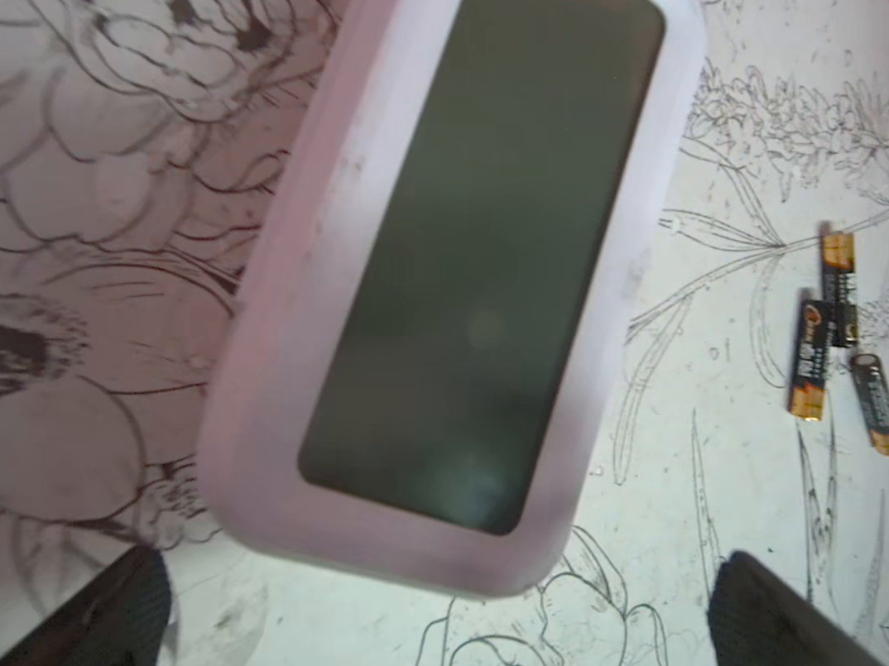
The horizontal offset in the image from the tool tip to the batteries located at column 809, row 364 is 14.3 cm to the right.
Measured along the approach axis, the fingertips are short of the batteries located at column 809, row 364 by 11.5 cm.
